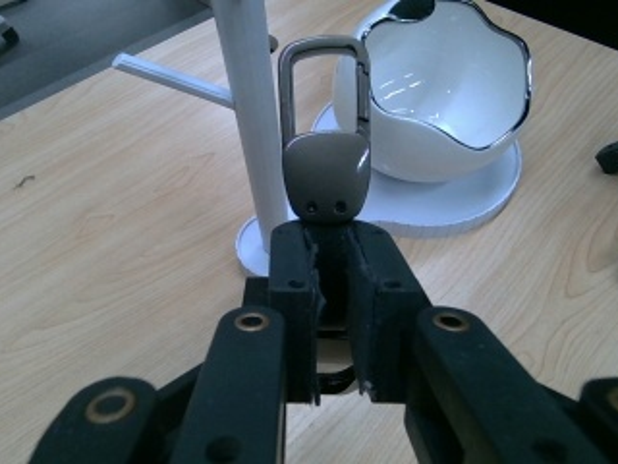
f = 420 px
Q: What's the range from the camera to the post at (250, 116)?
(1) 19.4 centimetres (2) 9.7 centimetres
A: 1
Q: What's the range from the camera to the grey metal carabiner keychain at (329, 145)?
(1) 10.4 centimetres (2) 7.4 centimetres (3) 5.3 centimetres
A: 1
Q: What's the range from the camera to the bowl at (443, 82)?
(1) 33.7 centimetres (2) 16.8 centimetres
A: 1
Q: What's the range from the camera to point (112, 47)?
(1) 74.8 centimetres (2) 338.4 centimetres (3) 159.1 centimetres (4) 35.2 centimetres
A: 3
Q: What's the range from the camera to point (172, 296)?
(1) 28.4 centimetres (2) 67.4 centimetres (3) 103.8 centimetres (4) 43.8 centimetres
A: 1
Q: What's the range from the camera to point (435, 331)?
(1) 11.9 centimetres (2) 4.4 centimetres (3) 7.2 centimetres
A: 3
